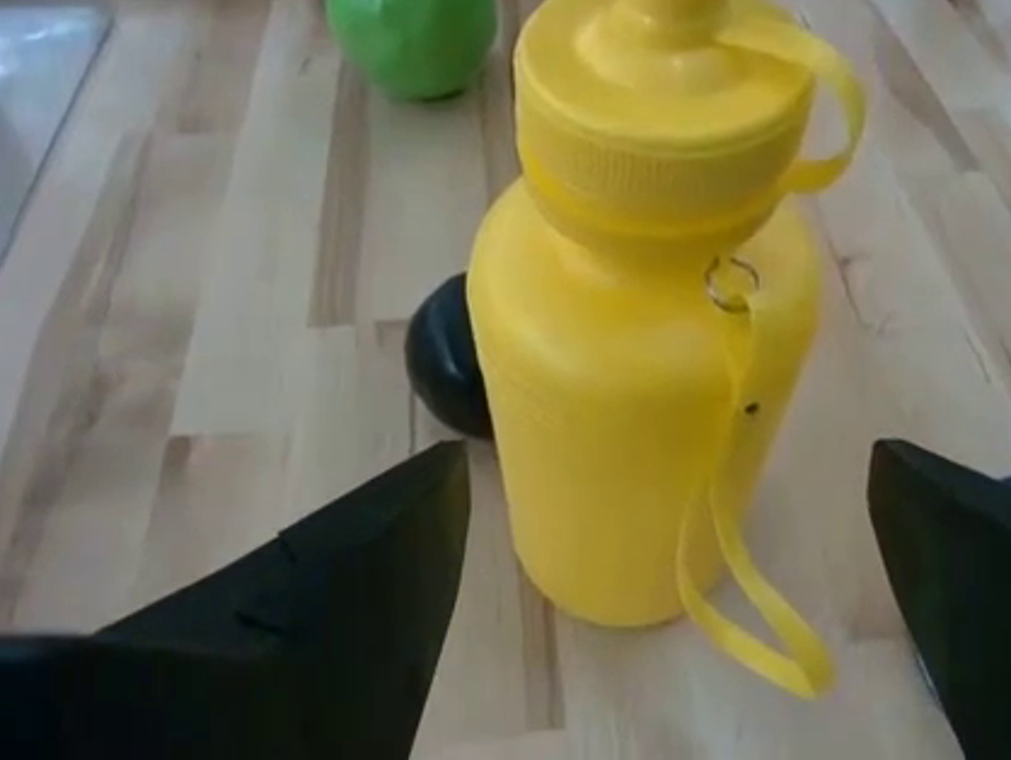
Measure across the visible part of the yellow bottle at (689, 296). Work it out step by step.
True size ≈ 6.6 cm
Endpoints: (467, 284), (815, 304)
Size in the image = √((815 − 467)² + (304 − 284)²) = 349 px
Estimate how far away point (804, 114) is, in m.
0.116
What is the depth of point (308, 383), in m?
0.292
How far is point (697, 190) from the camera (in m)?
0.114
